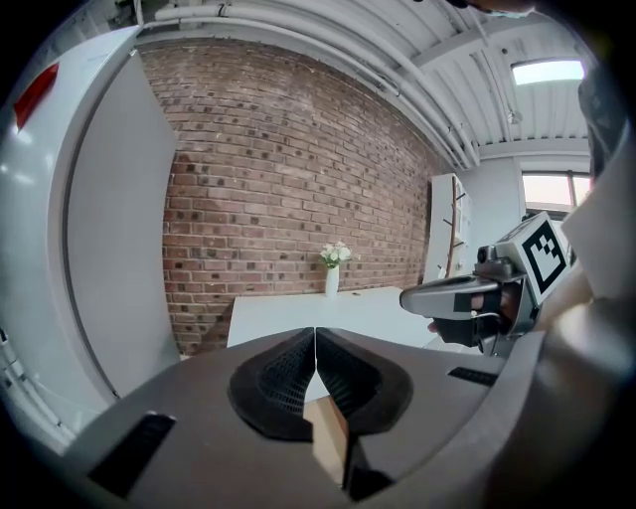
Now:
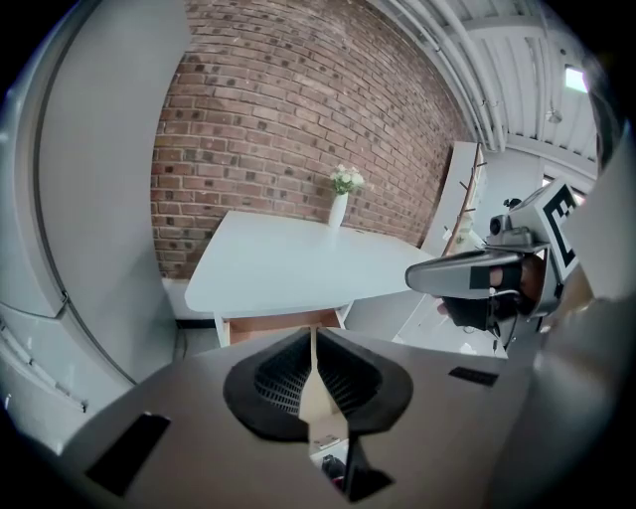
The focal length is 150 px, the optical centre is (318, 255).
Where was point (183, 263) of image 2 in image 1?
[199, 343]
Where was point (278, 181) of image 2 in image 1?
[276, 266]
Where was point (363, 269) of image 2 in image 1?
hidden
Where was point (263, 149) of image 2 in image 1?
[259, 241]
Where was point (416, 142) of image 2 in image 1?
[395, 194]
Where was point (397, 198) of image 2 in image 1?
[387, 250]
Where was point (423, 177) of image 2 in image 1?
[408, 222]
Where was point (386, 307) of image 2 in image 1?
hidden
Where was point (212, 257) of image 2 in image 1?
hidden
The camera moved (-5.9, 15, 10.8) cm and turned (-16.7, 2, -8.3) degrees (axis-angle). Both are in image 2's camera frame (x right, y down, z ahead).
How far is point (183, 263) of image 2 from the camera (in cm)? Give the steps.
Match in image 1: (199, 343)
Lens distortion: too large to triangulate
Depth by eye: about 62.6 cm
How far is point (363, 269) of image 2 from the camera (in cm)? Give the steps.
Match in image 1: hidden, so can't triangulate
Depth by eye: about 39.8 cm
